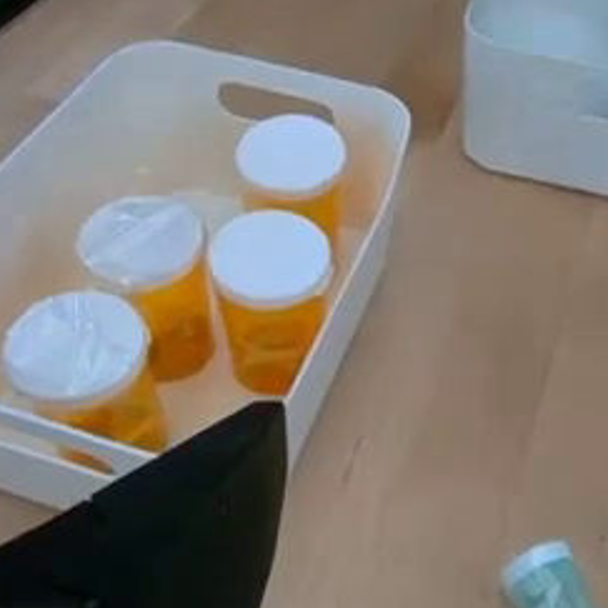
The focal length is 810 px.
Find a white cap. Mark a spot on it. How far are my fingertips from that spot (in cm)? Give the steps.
Where the fingertips would meet: at (495, 455), depth ≈ 11.0 cm
White cap: at (293, 146), depth ≈ 33.6 cm
Ahead = object depth − fingertip depth = 33.6 − 11.0 = 22.6 cm
Right of the fingertips ≈ -6.2 cm
Down from the fingertips ≈ -8.8 cm
Straight-line distance = √(ahead² + right² + down²) = √(22.6² + (-6.2)² + (-8.8)²) = 25.0 cm
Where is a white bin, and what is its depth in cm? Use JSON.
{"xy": [138, 133], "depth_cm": 37.5}
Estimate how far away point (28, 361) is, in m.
0.256
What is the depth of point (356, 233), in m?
0.371
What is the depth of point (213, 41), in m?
0.517
